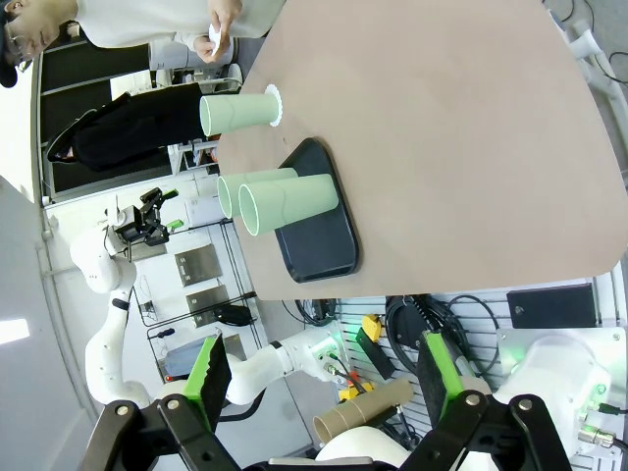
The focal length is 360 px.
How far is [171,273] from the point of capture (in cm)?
411.3

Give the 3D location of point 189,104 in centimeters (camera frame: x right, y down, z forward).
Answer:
(-89.2, -99.5, 227.8)

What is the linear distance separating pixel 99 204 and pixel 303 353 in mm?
4001

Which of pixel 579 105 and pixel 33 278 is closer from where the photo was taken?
pixel 579 105

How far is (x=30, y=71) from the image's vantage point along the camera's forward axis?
313.9 cm

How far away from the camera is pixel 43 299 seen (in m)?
3.09

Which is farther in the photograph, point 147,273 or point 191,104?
point 147,273

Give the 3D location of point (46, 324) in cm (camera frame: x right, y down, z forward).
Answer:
(-290.6, 85.9, 298.5)

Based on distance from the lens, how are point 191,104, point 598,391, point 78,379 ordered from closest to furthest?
point 598,391 → point 191,104 → point 78,379

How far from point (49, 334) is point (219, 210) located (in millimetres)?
2615

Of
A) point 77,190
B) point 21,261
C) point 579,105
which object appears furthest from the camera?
point 77,190

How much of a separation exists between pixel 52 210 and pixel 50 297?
1119 millimetres

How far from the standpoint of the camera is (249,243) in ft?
3.86

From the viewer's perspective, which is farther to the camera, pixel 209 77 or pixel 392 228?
pixel 209 77

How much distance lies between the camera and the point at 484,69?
0.31m

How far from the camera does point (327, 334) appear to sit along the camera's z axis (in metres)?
1.09

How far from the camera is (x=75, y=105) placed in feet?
12.28

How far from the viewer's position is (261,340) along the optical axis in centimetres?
448.2

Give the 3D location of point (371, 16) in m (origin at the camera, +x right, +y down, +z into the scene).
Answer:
(0.078, -0.318, 0.419)

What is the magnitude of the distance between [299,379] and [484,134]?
13.734 feet

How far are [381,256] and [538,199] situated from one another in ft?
0.95

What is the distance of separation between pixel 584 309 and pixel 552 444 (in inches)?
17.45

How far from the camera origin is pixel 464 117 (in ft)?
1.16
